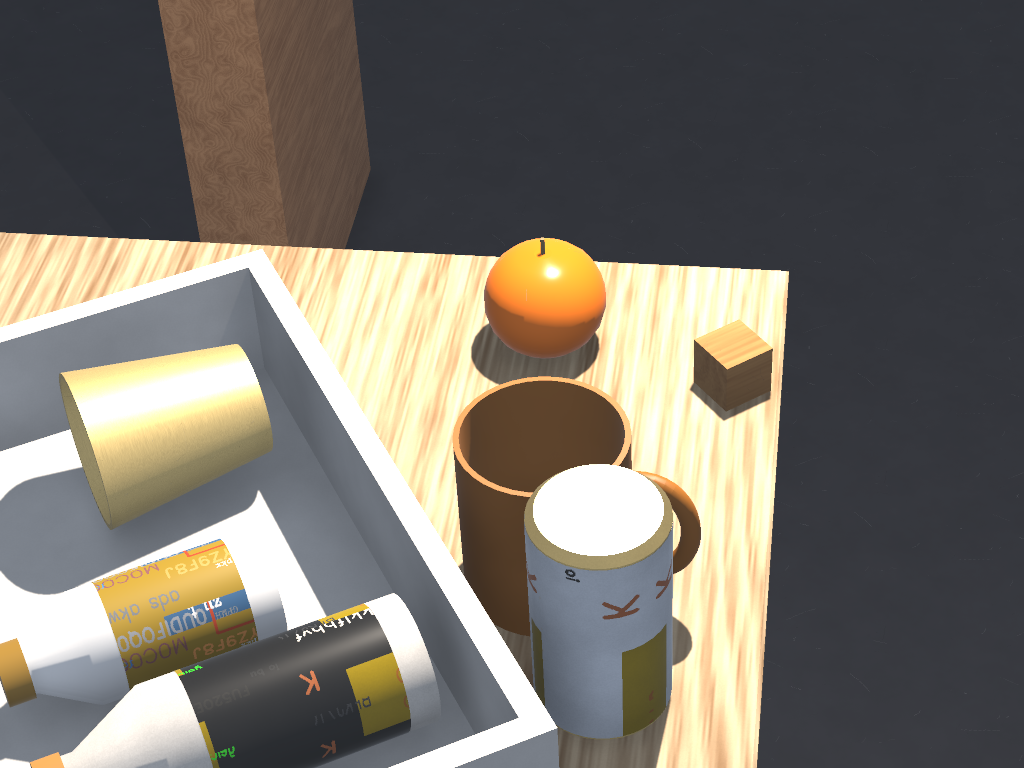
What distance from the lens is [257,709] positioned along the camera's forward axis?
3.084ft

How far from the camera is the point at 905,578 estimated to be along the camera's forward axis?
2.25m

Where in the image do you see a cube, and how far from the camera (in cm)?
[732, 365], 114.7 cm

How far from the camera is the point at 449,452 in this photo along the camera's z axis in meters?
1.15

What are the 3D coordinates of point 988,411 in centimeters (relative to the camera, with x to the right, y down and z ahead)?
(54.7, 3.2, 243.8)

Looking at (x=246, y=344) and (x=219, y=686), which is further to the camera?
(x=246, y=344)

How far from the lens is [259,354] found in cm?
119.9

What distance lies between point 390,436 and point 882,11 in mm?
2114

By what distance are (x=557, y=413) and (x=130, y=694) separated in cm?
25.4

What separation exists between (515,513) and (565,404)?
82 mm

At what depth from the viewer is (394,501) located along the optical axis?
1015 millimetres

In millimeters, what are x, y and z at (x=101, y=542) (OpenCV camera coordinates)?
(-214, 83, 1105)

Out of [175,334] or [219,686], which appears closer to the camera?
[219,686]

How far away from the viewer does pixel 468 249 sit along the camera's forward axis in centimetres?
271.4

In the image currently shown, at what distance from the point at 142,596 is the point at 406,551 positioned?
0.413ft

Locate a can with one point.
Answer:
[600, 599]

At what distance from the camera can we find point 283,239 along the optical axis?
7.928 feet

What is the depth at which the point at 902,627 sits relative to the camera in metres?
2.19

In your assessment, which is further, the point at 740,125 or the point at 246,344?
the point at 740,125
